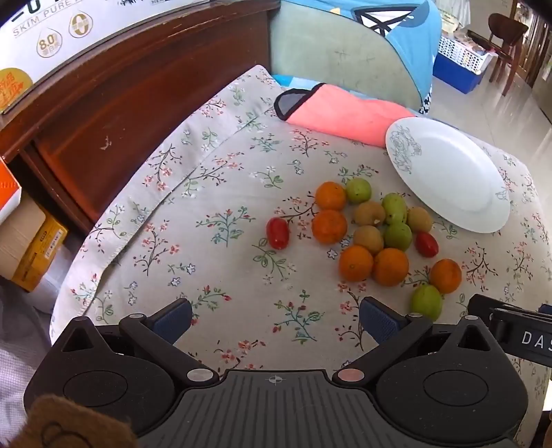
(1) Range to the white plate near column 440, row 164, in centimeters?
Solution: It's 29.0 centimeters away.
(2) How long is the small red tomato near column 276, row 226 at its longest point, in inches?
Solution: About 1.2 inches, I think.
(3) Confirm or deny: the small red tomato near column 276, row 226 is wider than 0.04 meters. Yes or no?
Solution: No.
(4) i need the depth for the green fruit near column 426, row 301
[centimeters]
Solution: 18.1 centimeters or so.
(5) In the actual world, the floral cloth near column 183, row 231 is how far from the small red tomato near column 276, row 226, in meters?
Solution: Looks like 0.098 meters.
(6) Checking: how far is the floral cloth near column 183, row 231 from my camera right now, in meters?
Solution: It's 0.251 meters away.
